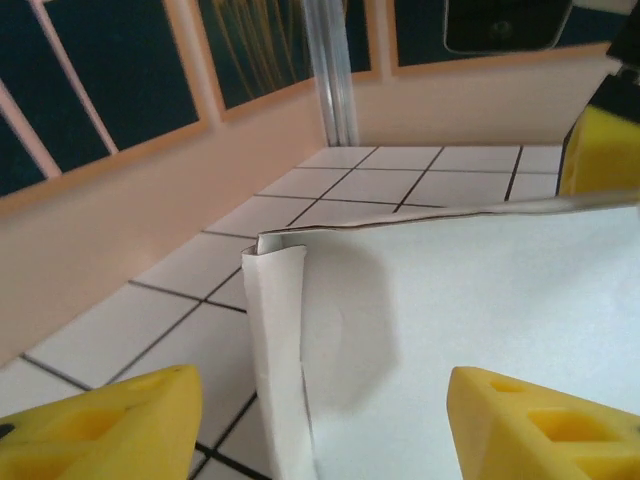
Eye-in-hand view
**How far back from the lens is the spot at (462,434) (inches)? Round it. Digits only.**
3

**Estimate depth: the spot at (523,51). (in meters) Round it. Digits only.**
0.15

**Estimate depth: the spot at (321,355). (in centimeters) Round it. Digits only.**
13

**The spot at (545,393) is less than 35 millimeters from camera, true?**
No.

